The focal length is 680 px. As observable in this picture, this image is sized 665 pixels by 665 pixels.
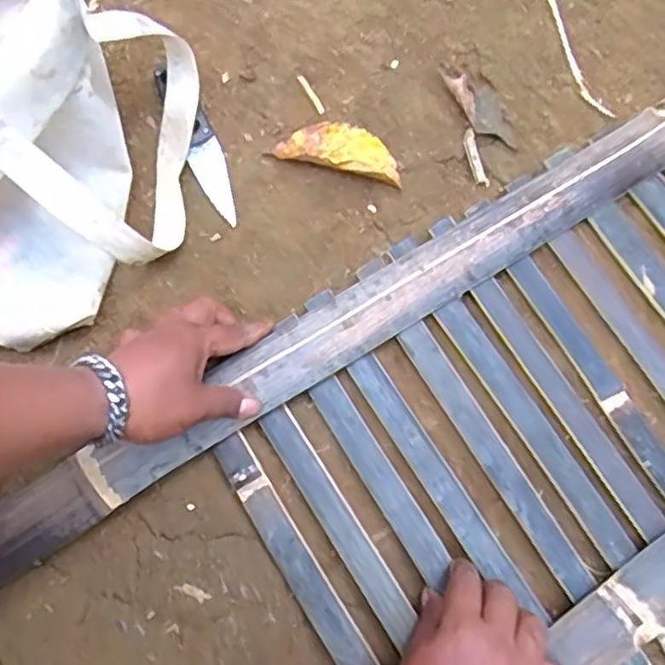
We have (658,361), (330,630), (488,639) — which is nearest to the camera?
(488,639)

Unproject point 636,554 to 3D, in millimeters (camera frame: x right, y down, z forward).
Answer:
(221, 162, 494)

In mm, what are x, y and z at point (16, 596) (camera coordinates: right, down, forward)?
(-237, 198, 509)

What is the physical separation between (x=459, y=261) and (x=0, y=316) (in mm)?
352

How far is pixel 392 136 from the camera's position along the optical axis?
1.918 feet

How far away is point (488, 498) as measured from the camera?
521 mm

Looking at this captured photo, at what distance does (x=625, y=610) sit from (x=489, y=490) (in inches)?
4.77

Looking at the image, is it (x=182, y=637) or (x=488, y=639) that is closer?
(x=488, y=639)

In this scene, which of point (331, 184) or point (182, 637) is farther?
point (331, 184)

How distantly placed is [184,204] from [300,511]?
0.885 ft

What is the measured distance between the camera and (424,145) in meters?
0.581

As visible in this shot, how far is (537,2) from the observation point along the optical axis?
61.4 cm

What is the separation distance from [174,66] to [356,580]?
0.441m

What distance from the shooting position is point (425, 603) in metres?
0.493

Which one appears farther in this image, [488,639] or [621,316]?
[621,316]

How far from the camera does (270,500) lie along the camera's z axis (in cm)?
51.0

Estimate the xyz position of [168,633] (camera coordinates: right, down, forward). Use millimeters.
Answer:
(-121, 221, 500)

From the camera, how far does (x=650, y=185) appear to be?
1.832ft

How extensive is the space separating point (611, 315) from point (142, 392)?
0.373 metres

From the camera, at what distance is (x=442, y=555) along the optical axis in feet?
1.620

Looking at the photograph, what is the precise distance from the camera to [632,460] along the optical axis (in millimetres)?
520

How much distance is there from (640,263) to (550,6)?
0.834 ft

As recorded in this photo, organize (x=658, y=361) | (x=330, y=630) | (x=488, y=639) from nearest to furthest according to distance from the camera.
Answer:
(x=488, y=639), (x=330, y=630), (x=658, y=361)
